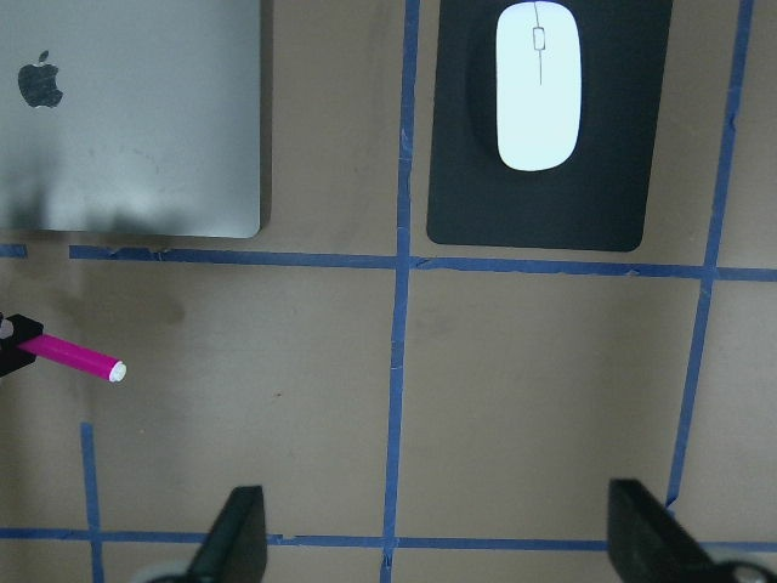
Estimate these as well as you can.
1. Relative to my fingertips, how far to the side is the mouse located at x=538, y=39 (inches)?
3.4 inches right
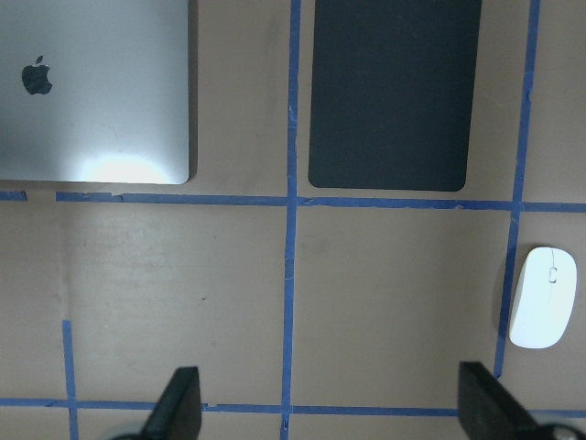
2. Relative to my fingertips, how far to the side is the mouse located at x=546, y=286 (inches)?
9.9 inches right
